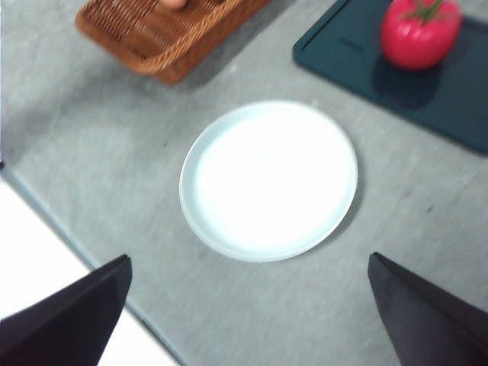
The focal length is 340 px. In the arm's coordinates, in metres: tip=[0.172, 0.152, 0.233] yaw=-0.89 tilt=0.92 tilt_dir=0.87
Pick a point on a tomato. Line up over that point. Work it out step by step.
Tomato: pixel (420, 33)
Going straight down, the gripper lands at: (308, 334)
Error right in the picture ≈ 0.139 m
Error up in the picture ≈ 0.265 m
Picture right, in the arm's axes = (cos(yaw), sin(yaw)) = (cos(-0.89), sin(-0.89)) = (0.629, -0.777)
Picture up, in the arm's axes = (-sin(yaw), cos(yaw)) = (0.777, 0.629)
Move = error right × picture right + error up × picture up = 0.139 × (0.629, -0.777) + 0.265 × (0.777, 0.629) = (0.293, 0.059) m
Target = tip + move = (0.172, 0.152) + (0.293, 0.059) = (0.465, 0.211) m
Distance to move = √(0.293² + 0.059²) = 0.299 m
Lined up already (within 0.02 m)? 0.299 ≥ 0.02, so no
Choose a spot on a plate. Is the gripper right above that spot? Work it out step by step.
Plate: pixel (268, 180)
Going straight down, the gripper lands at: (308, 334)
Error right in the picture ≈ -0.029 m
Error up in the picture ≈ 0.151 m
Picture right, in the arm's axes = (cos(yaw), sin(yaw)) = (cos(-0.89), sin(-0.89)) = (0.629, -0.777)
Picture up, in the arm's axes = (-sin(yaw), cos(yaw)) = (0.777, 0.629)
Move = error right × picture right + error up × picture up = -0.029 × (0.629, -0.777) + 0.151 × (0.777, 0.629) = (0.099, 0.118) m
Target = tip + move = (0.172, 0.152) + (0.099, 0.118) = (0.271, 0.270) m
Distance to move = √(0.099² + 0.118²) = 0.154 m
Lined up (within 0.02 m)? 0.154 ≥ 0.02, so no
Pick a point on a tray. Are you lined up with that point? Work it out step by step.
Tray: pixel (450, 91)
Going straight down, the gripper lands at: (308, 334)
Error right in the picture ≈ 0.172 m
Error up in the picture ≈ 0.236 m
Picture right, in the arm's axes = (cos(yaw), sin(yaw)) = (cos(-0.89), sin(-0.89)) = (0.629, -0.777)
Picture up, in the arm's axes = (-sin(yaw), cos(yaw)) = (0.777, 0.629)
Move = error right × picture right + error up × picture up = 0.172 × (0.629, -0.777) + 0.236 × (0.777, 0.629) = (0.292, 0.015) m
Target = tip + move = (0.172, 0.152) + (0.292, 0.015) = (0.464, 0.167) m
Distance to move = √(0.292² + 0.015²) = 0.292 m
Lined up (within 0.02 m)? 0.292 ≥ 0.02, so no
